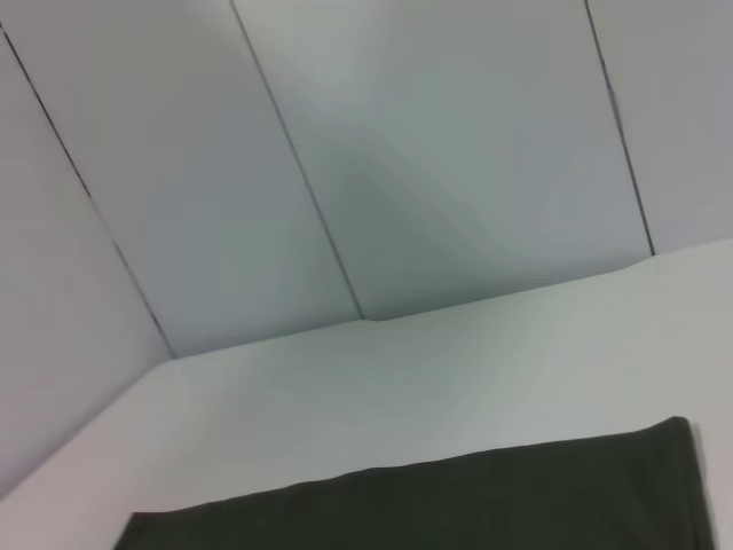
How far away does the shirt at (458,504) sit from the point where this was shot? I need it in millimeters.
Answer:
Approximately 530 mm.
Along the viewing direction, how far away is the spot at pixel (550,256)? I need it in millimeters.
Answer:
Approximately 856 mm.
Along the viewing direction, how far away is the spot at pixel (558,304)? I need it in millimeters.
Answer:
Approximately 796 mm.
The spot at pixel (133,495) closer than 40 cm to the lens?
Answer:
No.
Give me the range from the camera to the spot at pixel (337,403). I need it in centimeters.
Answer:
Approximately 77.1 cm.
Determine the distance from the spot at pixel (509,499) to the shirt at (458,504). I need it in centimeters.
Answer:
Approximately 3.9 cm.
